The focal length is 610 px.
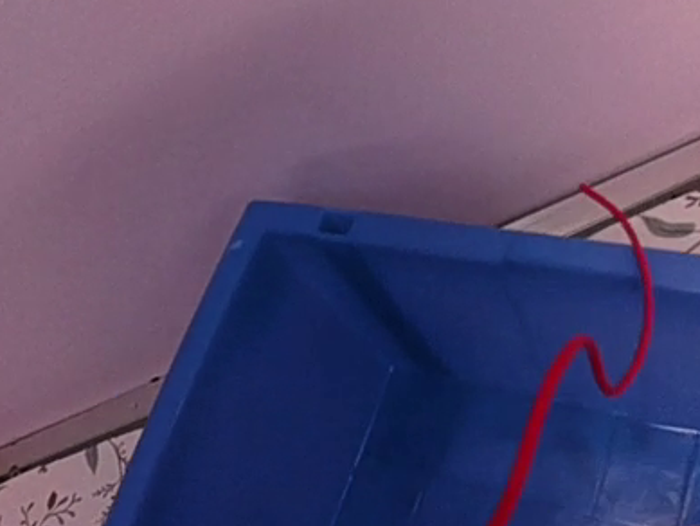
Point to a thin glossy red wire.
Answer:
[645,283]

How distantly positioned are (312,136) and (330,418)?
0.364ft

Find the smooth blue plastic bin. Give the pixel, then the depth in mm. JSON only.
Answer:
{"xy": [299, 391], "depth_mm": 216}

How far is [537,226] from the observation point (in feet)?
0.97

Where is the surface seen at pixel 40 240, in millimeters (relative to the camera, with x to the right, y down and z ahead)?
(-138, -10, 251)

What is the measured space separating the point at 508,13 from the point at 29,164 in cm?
19.2

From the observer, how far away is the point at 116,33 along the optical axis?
18.7cm

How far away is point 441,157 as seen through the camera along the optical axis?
0.861 ft

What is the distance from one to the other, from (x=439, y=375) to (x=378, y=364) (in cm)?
2.6

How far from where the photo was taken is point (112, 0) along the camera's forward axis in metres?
0.18

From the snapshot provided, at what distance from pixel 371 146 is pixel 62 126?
0.406ft

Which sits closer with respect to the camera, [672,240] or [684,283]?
[684,283]

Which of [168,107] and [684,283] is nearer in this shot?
[684,283]

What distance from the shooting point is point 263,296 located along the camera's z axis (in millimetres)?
194

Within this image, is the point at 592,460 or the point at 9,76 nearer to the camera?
the point at 9,76

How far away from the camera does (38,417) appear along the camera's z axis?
0.36 m

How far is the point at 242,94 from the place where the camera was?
0.22m

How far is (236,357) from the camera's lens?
0.617 feet

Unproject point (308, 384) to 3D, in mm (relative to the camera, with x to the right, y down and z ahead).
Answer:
(-15, 44, 219)
